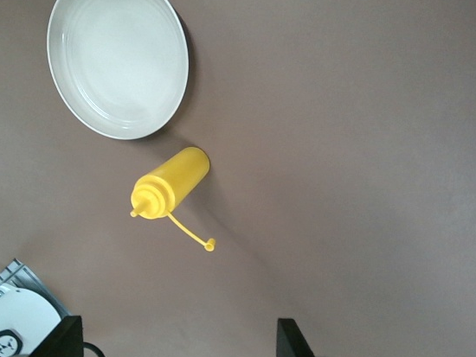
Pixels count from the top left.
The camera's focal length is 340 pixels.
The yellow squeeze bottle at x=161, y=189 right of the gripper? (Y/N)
N
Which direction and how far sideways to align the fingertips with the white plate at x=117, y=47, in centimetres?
10.0 centimetres left, more or less.
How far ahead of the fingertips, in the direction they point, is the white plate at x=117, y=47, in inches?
11.8 inches in the pointing direction.
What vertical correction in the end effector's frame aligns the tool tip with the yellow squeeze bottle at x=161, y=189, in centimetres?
It's 5.4 centimetres up.
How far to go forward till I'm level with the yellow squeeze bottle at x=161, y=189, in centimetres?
18.3 centimetres more.
